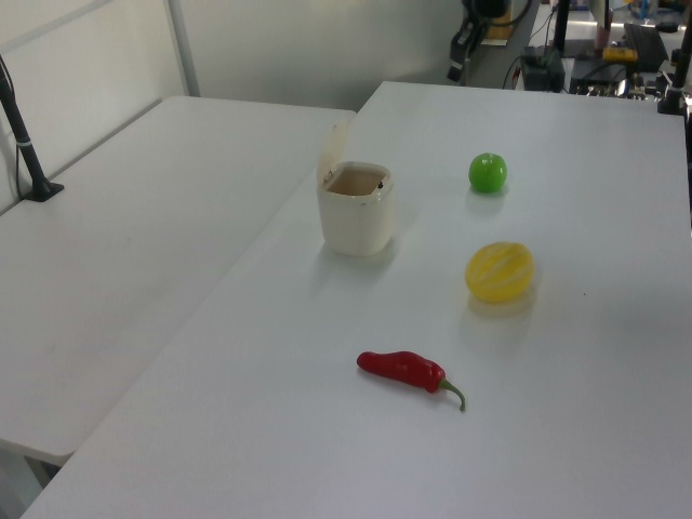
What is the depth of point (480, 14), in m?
0.993
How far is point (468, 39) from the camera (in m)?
1.032
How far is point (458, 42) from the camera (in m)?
1.009
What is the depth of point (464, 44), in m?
1.006
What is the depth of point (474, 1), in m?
0.986
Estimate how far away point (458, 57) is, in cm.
105.5
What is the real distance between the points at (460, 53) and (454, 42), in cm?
2.6
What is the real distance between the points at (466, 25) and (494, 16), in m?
0.043
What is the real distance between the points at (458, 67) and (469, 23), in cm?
8.7
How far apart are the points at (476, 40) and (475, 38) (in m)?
0.004
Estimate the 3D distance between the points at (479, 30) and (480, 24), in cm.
1.0
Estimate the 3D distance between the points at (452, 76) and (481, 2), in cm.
14.2
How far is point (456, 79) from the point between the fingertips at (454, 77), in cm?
1.0
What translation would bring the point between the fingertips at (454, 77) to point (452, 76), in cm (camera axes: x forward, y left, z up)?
-1.4, 0.6, -0.2
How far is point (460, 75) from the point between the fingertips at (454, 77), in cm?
1.7
